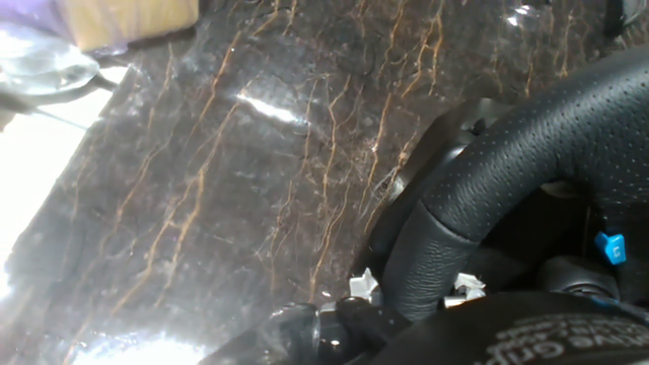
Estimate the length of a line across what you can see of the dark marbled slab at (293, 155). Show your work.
Real span ≈ 22.7 cm
Edge pixels: (194, 36), (363, 238)
Apparent span = √((363 − 194)² + (238 − 36)²) = 263 px
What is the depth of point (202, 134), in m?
0.365
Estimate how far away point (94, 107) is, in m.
0.354
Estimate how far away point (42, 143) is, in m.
0.334
